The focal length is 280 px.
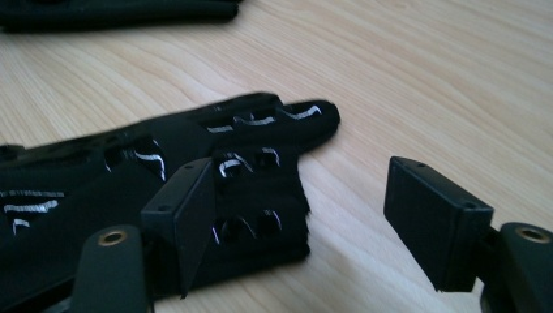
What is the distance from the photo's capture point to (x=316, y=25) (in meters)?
0.22

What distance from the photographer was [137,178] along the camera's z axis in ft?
0.40

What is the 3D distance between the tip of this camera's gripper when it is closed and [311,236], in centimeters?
3.8

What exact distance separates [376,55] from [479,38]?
0.295 feet

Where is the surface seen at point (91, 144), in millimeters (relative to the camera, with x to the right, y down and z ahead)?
(-93, -6, 142)

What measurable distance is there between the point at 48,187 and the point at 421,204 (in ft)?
0.49

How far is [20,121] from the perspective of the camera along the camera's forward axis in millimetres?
164

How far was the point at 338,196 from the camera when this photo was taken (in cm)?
14.4

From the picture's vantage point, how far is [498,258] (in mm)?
61

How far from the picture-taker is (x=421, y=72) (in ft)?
0.65

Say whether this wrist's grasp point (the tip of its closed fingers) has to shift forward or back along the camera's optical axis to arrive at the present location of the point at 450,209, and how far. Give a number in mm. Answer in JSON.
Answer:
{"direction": "back", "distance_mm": 45}

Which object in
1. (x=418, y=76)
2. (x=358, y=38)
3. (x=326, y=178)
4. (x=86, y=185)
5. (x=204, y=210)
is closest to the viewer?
(x=204, y=210)

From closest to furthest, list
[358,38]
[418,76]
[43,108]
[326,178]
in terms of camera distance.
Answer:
[326,178] → [43,108] → [418,76] → [358,38]

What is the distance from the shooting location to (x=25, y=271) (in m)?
0.11

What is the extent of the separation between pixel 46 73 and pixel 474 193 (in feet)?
0.88

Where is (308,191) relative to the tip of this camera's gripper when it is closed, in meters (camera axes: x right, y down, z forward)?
(0.008, 0.011, 0.033)

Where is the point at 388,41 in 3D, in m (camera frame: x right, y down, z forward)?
(0.085, -0.088, 0.215)

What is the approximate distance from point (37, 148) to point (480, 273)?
0.645 feet

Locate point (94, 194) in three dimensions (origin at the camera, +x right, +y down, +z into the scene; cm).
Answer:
(-7.6, 1.6, 11.8)

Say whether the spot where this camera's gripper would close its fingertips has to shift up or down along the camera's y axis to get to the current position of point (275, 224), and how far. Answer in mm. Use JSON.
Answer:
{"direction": "down", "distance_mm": 23}

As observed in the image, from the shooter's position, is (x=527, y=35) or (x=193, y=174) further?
(x=527, y=35)

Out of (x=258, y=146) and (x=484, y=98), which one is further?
(x=484, y=98)

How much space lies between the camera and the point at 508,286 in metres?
0.06

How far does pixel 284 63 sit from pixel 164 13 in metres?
0.10

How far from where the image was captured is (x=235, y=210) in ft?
0.41

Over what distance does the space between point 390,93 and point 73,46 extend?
0.23 meters

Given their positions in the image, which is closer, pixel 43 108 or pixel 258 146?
pixel 258 146
